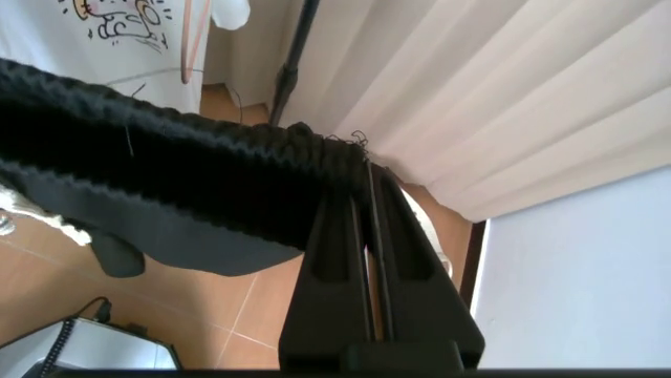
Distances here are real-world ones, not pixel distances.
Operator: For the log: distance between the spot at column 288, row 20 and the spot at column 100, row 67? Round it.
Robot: about 51 cm
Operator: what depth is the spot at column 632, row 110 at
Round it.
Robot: about 81 cm
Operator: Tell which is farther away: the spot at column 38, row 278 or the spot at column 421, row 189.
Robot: the spot at column 421, row 189
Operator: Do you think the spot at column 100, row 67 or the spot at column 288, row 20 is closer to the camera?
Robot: the spot at column 100, row 67
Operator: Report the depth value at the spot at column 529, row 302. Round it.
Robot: about 113 cm
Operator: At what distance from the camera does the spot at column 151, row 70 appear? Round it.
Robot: about 74 cm
